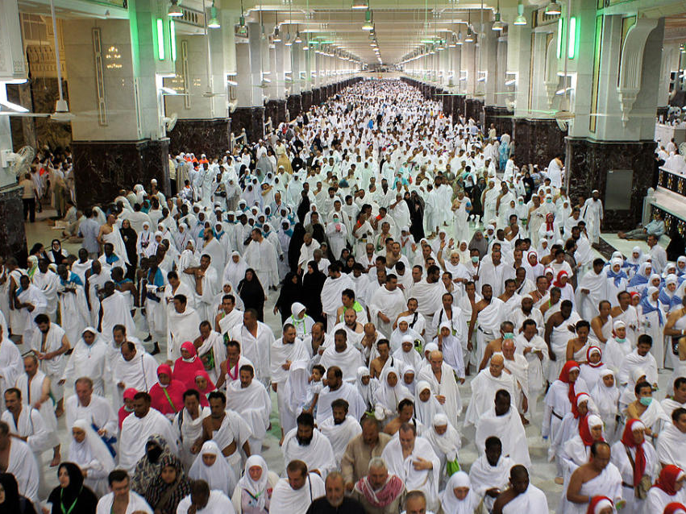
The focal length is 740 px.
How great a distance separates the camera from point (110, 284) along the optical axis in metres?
8.01

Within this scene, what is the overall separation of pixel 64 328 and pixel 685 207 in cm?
1138

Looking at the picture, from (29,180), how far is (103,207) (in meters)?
2.08

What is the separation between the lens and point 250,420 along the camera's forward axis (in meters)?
6.07

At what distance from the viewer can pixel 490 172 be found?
16418 mm

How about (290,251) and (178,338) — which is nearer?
(178,338)

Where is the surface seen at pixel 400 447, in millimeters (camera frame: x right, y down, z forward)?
(402, 1339, 5221)

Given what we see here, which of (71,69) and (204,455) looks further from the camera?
(71,69)

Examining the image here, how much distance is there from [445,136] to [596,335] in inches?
806

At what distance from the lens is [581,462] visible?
5305 millimetres

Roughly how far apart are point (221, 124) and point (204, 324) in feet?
52.1

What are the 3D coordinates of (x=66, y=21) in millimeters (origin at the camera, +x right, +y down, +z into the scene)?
(-5473, -4669, 14826)

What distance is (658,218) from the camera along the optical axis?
14.3m

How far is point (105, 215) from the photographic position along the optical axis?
13.2 meters

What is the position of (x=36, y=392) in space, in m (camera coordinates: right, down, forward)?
(-2.53, 1.12, 6.20)

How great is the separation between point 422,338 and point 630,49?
9.61 m

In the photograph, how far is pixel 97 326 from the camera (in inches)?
346

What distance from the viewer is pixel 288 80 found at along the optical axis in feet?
114

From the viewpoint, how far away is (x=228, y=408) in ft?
20.3

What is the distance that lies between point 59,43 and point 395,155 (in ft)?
29.3

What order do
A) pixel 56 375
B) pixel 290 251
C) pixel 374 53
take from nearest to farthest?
pixel 56 375
pixel 290 251
pixel 374 53

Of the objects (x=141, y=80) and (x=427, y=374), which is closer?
(x=427, y=374)

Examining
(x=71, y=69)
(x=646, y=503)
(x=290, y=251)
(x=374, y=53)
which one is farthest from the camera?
(x=374, y=53)
